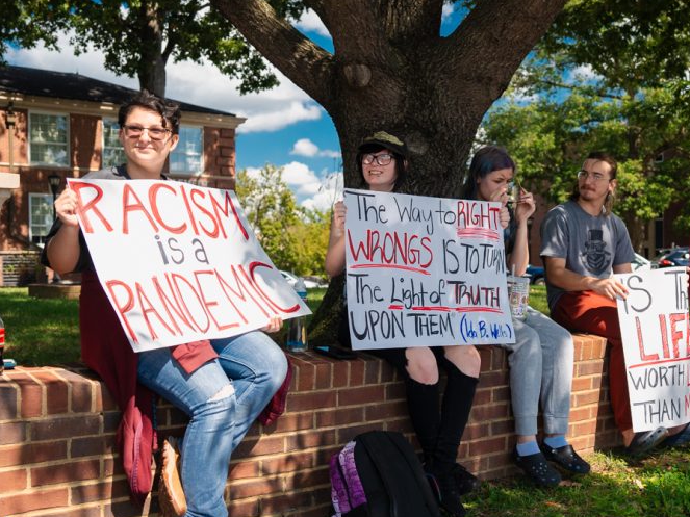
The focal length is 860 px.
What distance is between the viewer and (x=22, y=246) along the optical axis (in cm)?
3285

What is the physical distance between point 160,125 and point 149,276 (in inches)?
26.4

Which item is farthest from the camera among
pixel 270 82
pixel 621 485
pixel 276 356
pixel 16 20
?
pixel 270 82

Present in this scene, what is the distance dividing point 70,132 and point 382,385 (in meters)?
32.5

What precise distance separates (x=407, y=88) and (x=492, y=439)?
2719 mm

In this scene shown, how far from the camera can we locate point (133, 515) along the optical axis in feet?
11.5

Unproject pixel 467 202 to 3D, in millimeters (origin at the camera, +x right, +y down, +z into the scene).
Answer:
(647, -295, 4504)

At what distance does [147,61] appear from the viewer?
1833cm

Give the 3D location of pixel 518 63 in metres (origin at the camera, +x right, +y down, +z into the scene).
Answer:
(1.28, -1.43, 6.30)

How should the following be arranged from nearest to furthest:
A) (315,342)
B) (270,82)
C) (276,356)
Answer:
(276,356) → (315,342) → (270,82)

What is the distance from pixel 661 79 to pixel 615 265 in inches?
498

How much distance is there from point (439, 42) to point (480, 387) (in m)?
2.96

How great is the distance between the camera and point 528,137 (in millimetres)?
37913

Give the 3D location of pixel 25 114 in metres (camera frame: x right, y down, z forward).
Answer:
(-11.67, -5.26, 33.58)

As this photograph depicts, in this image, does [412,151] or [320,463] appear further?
[412,151]

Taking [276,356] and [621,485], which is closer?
[276,356]

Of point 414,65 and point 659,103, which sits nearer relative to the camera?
point 414,65

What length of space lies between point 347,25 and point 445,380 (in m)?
2.87

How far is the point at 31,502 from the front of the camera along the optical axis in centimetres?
327

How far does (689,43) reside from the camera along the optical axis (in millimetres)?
13785

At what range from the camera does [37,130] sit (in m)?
34.0

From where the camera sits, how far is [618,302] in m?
4.78

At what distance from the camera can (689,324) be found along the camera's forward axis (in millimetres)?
5114
